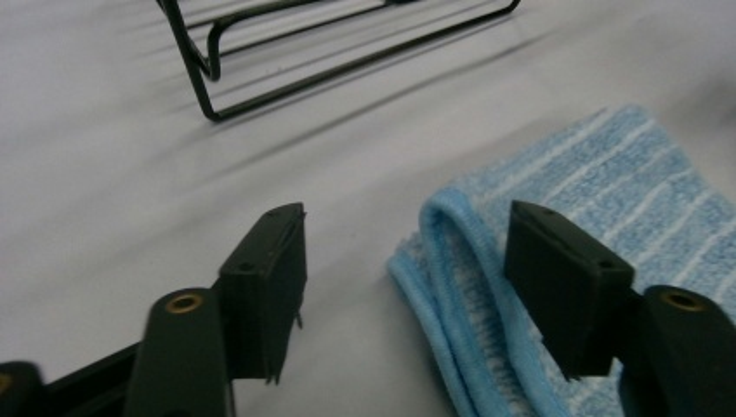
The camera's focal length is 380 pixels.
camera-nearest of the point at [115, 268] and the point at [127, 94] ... The point at [115, 268].
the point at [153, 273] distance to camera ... 13.0 cm.
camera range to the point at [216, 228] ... 14.1 cm.
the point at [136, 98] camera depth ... 16.2 cm.
